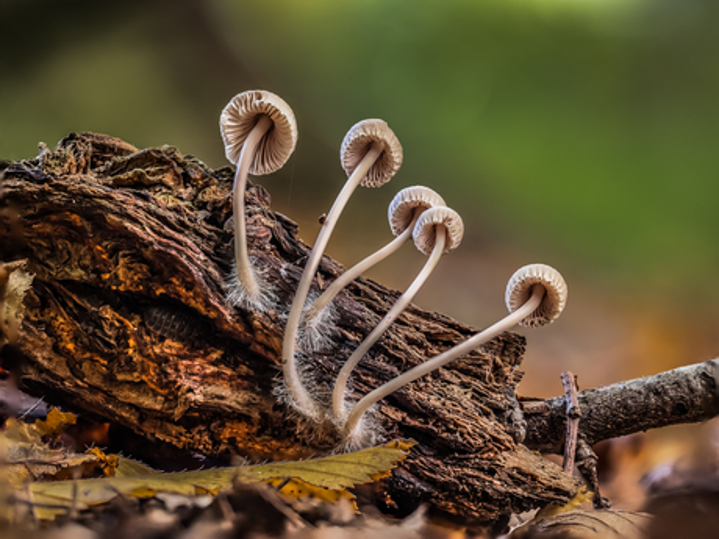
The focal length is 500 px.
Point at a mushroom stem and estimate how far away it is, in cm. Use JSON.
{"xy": [308, 277], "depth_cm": 8.9}
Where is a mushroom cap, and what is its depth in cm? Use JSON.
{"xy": [246, 122], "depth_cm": 9.2}
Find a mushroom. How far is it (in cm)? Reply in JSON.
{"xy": [364, 171], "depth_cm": 9.7}
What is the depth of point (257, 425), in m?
0.092
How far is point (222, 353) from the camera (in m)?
0.090
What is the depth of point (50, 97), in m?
0.137
